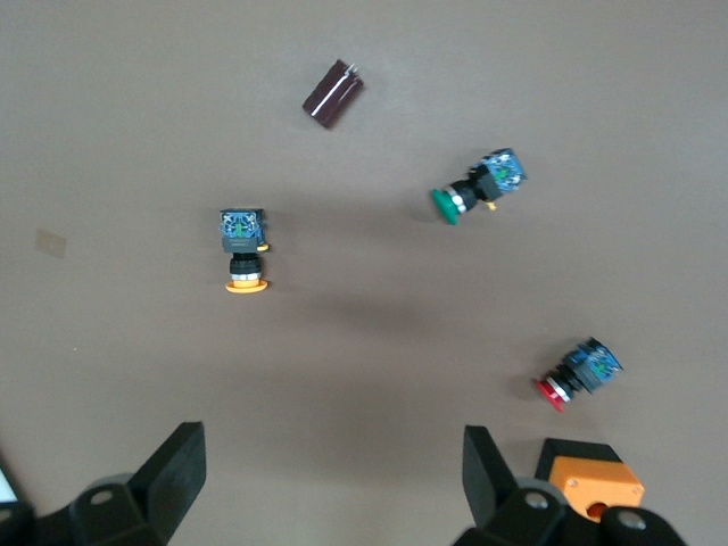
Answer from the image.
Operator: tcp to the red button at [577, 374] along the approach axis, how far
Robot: roughly 0.268 metres
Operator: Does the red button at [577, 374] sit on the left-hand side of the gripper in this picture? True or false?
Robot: false
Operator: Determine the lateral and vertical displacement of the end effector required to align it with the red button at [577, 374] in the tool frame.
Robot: right 0.225 metres, then down 0.073 metres
